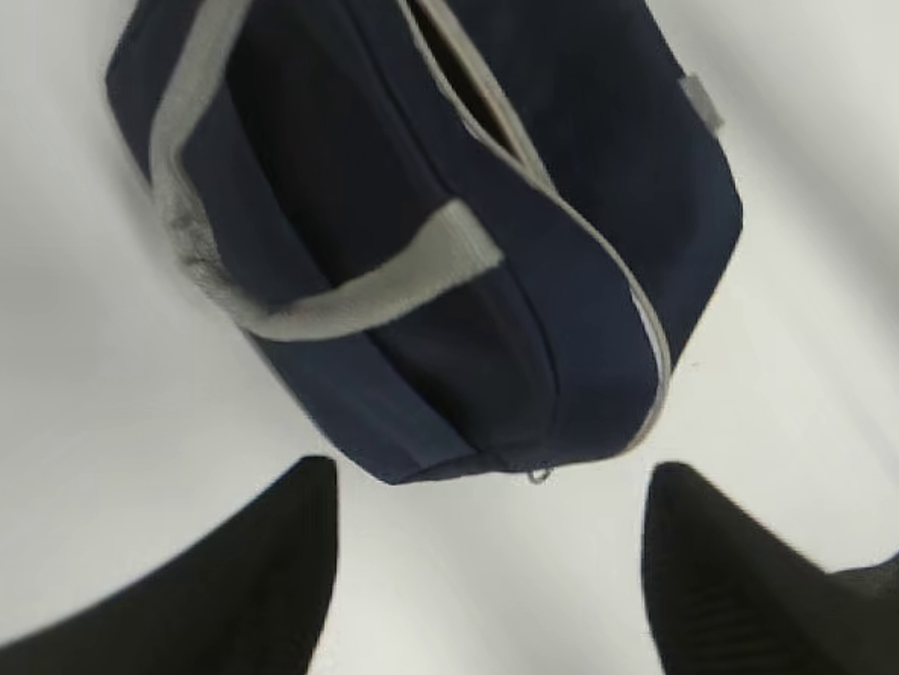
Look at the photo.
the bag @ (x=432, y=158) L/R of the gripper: left
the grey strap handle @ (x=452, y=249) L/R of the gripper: left
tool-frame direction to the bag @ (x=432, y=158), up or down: up
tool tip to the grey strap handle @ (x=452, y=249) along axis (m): 0.10
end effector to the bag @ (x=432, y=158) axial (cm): 11
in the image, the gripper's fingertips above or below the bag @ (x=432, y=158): below
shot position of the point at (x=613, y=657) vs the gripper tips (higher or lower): lower
